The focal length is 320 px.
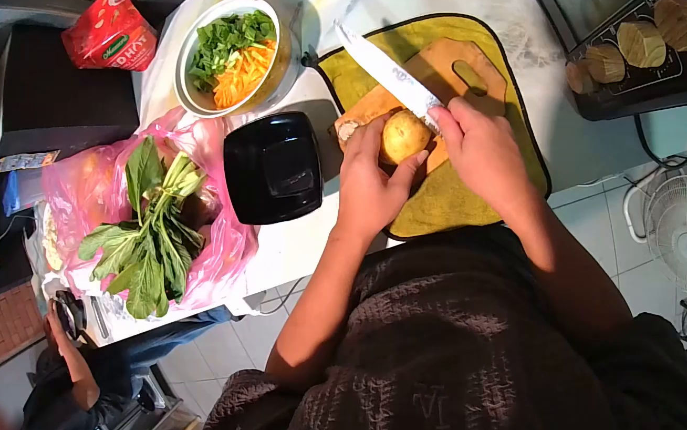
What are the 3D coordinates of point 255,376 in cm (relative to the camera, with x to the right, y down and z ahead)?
(-10.4, 17.8, 32.4)

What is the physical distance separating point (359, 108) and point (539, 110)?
244 mm

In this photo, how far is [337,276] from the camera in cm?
35.6

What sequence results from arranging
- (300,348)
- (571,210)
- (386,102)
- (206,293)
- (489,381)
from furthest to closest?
(571,210) → (206,293) → (386,102) → (300,348) → (489,381)

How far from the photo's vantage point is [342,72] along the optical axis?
42.6cm

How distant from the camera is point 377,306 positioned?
32.1cm

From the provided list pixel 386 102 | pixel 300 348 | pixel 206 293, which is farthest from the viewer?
pixel 206 293

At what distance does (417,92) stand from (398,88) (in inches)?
0.80

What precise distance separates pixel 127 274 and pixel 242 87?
0.32 meters

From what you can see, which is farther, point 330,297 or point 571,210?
point 571,210

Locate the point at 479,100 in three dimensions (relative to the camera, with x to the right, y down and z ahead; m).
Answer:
(0.170, -0.154, 0.376)

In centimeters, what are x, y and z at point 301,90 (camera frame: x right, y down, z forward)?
(-6.4, -18.4, 45.0)

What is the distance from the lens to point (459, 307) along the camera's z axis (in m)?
0.27

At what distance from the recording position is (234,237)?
46.4 centimetres

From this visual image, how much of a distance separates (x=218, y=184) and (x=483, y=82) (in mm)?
392

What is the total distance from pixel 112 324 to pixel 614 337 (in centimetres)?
109.2

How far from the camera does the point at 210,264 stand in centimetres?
44.0

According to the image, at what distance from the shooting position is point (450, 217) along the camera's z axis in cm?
41.8

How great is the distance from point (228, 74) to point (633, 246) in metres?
1.57

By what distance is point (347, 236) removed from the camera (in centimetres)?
35.8

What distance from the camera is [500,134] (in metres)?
0.29

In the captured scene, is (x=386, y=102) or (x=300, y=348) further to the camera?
(x=386, y=102)
